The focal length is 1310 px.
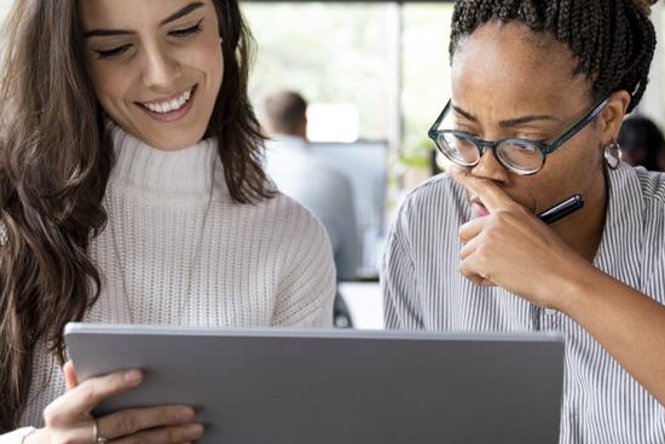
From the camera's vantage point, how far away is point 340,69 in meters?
7.82

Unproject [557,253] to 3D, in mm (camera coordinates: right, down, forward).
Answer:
(259, 36, 1515)

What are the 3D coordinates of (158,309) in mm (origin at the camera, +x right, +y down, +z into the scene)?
(-231, 115, 1735)

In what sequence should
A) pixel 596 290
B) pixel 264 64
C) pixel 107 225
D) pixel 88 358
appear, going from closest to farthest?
1. pixel 88 358
2. pixel 596 290
3. pixel 107 225
4. pixel 264 64

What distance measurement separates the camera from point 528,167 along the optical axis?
1.65m

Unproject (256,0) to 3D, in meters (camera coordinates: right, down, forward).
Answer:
(-0.45, -1.31, 7.73)

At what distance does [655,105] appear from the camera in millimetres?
7846

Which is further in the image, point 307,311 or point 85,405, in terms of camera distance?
point 307,311

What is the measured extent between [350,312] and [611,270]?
2794mm

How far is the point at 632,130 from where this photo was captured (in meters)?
4.24

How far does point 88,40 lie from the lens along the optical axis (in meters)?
1.70

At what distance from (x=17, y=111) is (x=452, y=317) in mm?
634

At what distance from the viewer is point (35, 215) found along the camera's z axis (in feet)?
5.33

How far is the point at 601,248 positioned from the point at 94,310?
660 millimetres

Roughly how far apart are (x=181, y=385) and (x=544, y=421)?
30 cm

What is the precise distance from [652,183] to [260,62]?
6.02 meters

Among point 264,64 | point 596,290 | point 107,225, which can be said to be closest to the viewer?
point 596,290

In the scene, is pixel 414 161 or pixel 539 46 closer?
pixel 539 46

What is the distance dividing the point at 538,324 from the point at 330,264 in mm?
323

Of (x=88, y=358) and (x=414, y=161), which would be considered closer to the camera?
(x=88, y=358)

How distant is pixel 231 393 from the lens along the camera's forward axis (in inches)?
42.4

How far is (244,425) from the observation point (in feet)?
3.62

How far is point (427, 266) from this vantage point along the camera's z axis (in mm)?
1774
